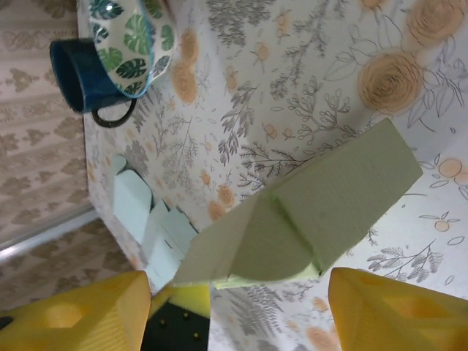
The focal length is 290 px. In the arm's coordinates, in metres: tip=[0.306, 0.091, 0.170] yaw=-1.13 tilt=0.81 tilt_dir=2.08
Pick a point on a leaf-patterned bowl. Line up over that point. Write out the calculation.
Leaf-patterned bowl: pixel (134, 31)
Spot straight below the gripper: (319, 220)
Error right in the picture ≈ -0.302 m
Error up in the picture ≈ 0.072 m
Picture right, in the arm's axes = (cos(yaw), sin(yaw)) = (cos(-1.13), sin(-1.13)) = (0.427, -0.904)
Picture up, in the arm's axes = (-sin(yaw), cos(yaw)) = (0.904, 0.427)
Move = error right * picture right + error up * picture up = -0.302 * (0.427, -0.904) + 0.072 * (0.904, 0.427) = (-0.064, 0.304) m
Target = tip + move = (0.306, 0.091) + (-0.064, 0.304) = (0.242, 0.395) m
Length of the move = sqrt((-0.064)^2 + 0.304^2) = 0.311 m
Already lined up (within 0.02 m)? 0.311 >= 0.02, so no
